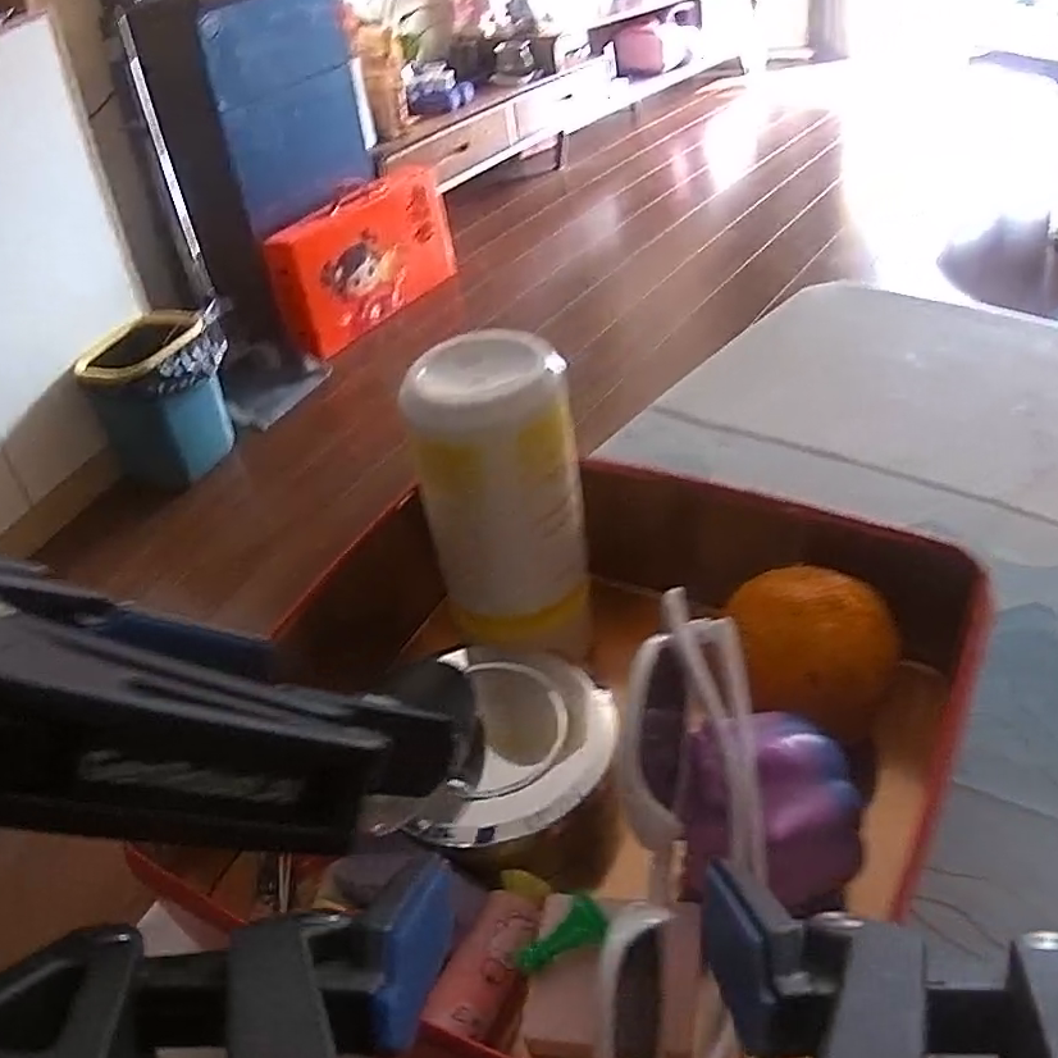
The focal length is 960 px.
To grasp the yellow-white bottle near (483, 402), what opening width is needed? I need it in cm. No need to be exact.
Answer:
5 centimetres.
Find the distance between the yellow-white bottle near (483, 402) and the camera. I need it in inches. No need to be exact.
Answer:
10 inches.
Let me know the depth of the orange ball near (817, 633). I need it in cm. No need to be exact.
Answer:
25 centimetres.
